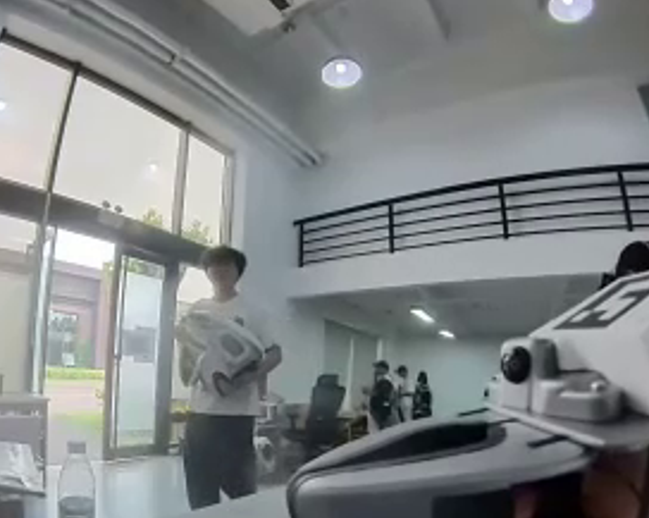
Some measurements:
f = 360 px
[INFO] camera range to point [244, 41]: 16.0 feet.
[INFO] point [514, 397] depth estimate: 0.5 feet.
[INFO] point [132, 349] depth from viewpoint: 11.3 feet.
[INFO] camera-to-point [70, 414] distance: 8.6 feet.
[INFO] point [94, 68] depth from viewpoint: 12.0 feet.
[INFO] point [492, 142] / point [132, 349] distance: 17.5 feet.
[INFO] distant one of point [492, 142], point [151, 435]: Point [492, 142].
